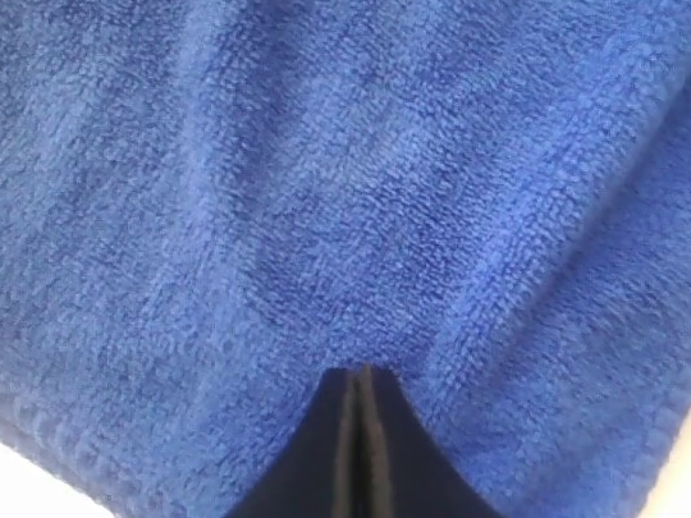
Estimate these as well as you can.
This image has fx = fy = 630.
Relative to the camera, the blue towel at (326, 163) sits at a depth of 14 centimeters.
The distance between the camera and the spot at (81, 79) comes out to 14 centimeters.
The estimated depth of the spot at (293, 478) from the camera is 8 centimeters.
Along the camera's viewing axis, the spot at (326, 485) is 8 centimeters out.
